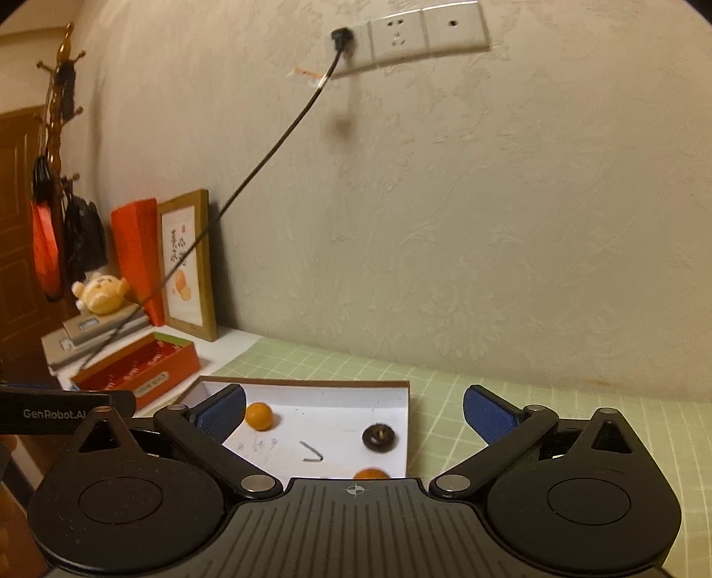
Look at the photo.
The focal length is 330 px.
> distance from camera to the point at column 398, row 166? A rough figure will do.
18 inches
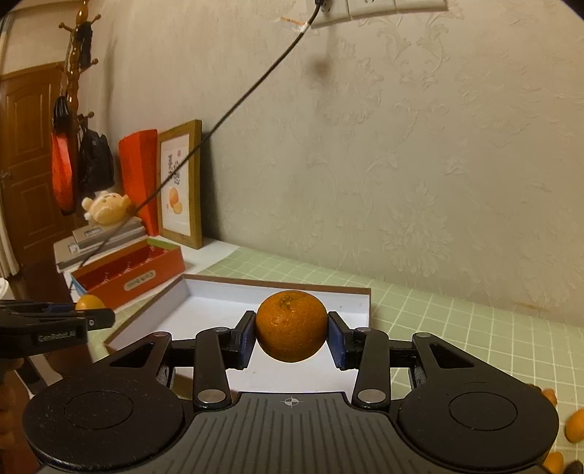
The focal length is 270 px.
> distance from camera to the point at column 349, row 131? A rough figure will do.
17 inches
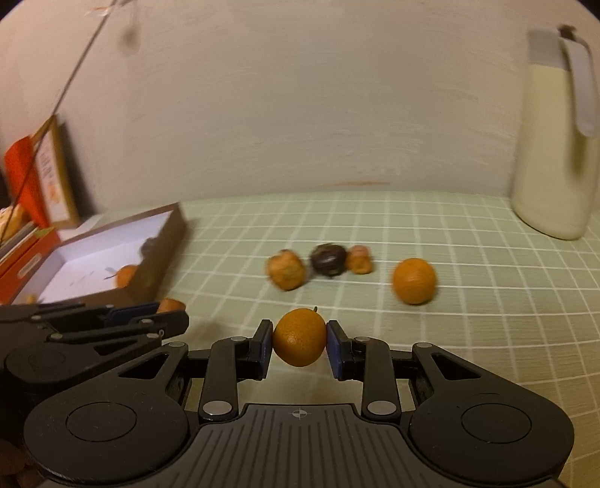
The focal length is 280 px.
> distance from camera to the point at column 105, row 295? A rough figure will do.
9 inches
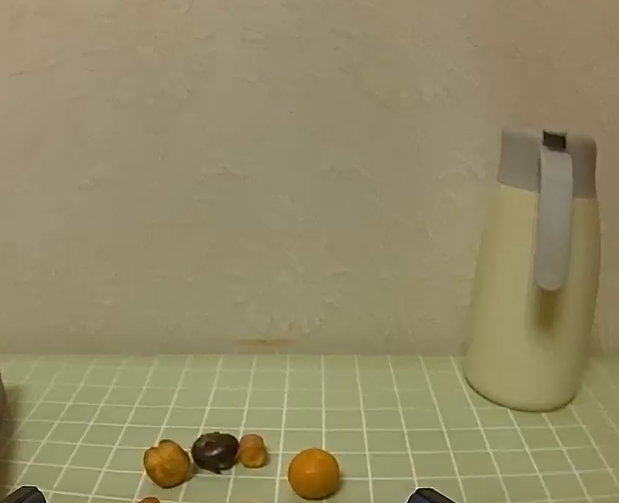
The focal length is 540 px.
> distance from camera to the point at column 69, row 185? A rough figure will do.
23 inches
